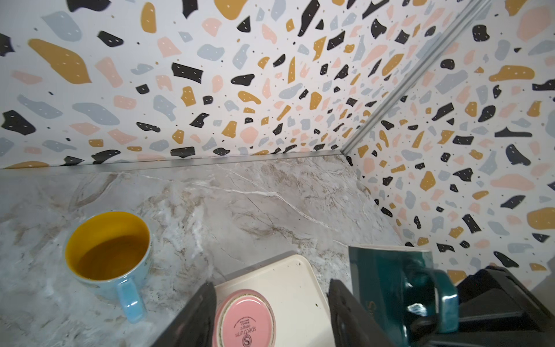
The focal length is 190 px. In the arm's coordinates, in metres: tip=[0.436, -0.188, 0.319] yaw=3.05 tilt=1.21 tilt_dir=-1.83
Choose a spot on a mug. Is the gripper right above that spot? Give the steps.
Mug: pixel (108, 247)
Going straight down, the gripper lands at: (194, 342)
Error right in the image ≈ -0.160 m
Error up in the image ≈ 0.109 m
Image right, in the arm's axes = (cos(yaw), sin(yaw)) = (cos(3.05), sin(3.05)) = (-0.996, 0.091)
Image up, in the arm's axes = (-sin(yaw), cos(yaw)) = (-0.091, -0.996)
Move = error right · image right + error up · image up = -0.160 · (-0.996, 0.091) + 0.109 · (-0.091, -0.996) = (0.149, -0.123) m
New position = tip + move = (0.436, -0.188) + (0.149, -0.123) = (0.585, -0.311) m
Distance to move = √(0.149² + (-0.123)²) = 0.193 m
Lined up (within 0.02 m)? 0.193 ≥ 0.02, so no
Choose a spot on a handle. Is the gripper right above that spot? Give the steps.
Handle: pixel (131, 302)
Going straight down, the gripper lands at: (194, 342)
Error right in the image ≈ -0.088 m
Error up in the image ≈ 0.028 m
Image right, in the arm's axes = (cos(yaw), sin(yaw)) = (cos(3.05), sin(3.05)) = (-0.996, 0.091)
Image up, in the arm's axes = (-sin(yaw), cos(yaw)) = (-0.091, -0.996)
Move = error right · image right + error up · image up = -0.088 · (-0.996, 0.091) + 0.028 · (-0.091, -0.996) = (0.085, -0.036) m
New position = tip + move = (0.436, -0.188) + (0.085, -0.036) = (0.521, -0.224) m
Distance to move = √(0.085² + (-0.036)²) = 0.092 m
Lined up (within 0.02 m)? 0.092 ≥ 0.02, so no
